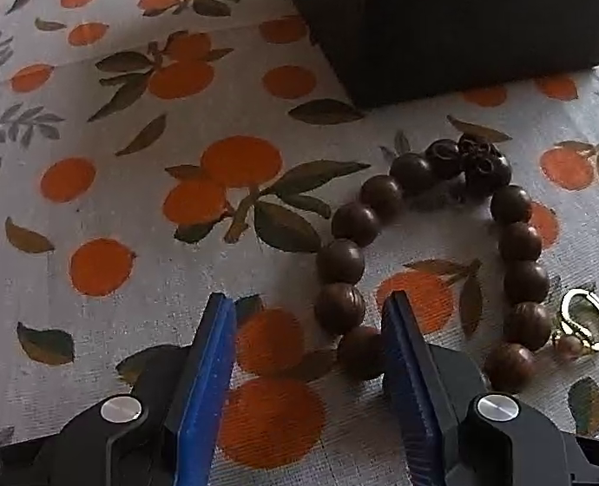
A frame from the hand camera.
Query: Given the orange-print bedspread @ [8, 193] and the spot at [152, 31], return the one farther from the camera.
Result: I'd go with the spot at [152, 31].
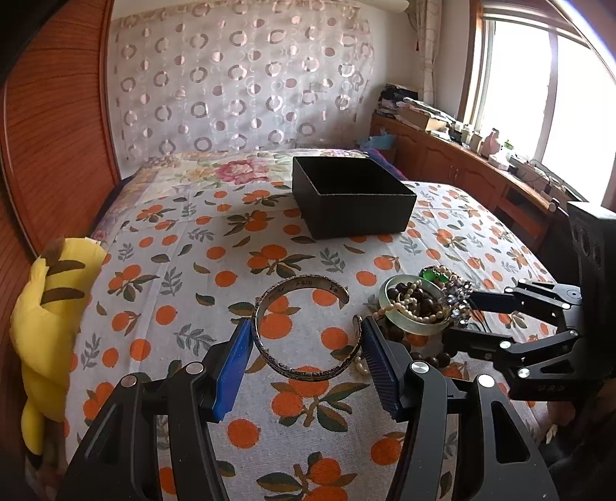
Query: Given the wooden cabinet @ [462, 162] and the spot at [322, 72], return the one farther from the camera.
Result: I'd go with the spot at [322, 72].
